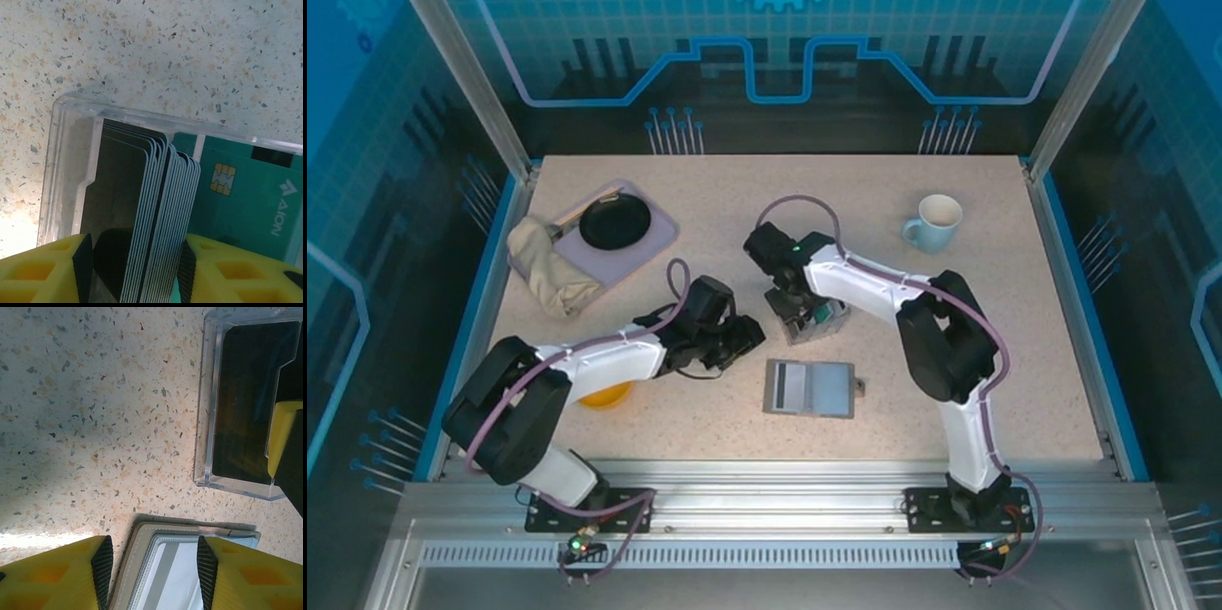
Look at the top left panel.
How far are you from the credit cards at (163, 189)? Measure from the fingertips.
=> Approximately 3.2 cm.
